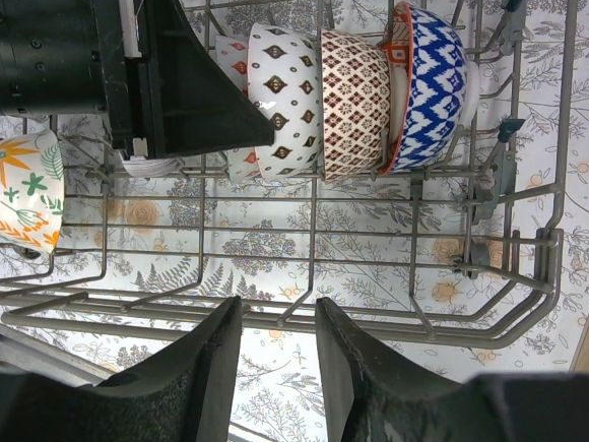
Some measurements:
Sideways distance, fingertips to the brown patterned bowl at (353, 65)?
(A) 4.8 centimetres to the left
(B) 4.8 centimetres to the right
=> B
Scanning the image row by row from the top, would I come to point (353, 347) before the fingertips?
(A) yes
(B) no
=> B
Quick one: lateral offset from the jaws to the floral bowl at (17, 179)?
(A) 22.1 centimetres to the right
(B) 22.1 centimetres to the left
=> B
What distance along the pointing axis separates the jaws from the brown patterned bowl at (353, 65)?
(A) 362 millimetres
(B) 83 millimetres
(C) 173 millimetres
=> C
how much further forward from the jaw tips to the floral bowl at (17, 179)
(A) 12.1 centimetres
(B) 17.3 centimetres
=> B
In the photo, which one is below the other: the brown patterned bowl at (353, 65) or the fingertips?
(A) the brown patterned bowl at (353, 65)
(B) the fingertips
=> B
